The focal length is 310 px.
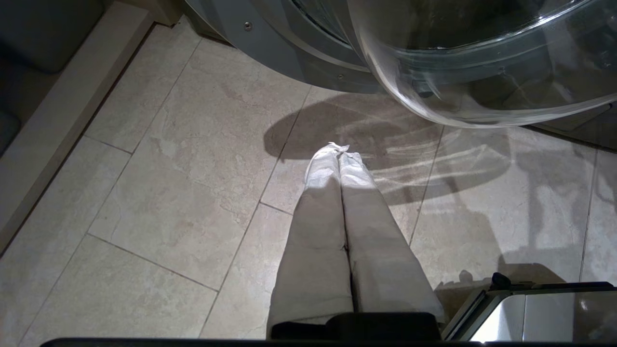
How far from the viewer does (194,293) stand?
0.652 metres

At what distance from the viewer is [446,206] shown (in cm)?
68.0

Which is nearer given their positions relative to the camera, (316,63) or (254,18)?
(254,18)

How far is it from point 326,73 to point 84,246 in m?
0.680

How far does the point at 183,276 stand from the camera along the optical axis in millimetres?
664

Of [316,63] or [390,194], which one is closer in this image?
[316,63]

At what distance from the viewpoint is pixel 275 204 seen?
2.297ft

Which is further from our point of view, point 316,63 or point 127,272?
point 127,272

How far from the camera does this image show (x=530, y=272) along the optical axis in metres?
0.631

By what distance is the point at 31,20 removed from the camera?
67.2 cm

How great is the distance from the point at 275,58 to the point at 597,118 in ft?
2.222

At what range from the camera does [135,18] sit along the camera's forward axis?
0.829 m

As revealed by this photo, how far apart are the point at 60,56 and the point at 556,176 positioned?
1.203 m

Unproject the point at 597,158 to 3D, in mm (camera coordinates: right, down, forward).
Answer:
(650, -47, 694)

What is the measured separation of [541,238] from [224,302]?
673 mm

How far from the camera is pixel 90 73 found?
0.790 metres

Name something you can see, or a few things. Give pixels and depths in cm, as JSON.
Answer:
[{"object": "light raised ledge", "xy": [62, 121], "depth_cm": 75.4}]

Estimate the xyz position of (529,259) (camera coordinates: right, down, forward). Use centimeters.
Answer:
(45.7, 16.6, 63.9)
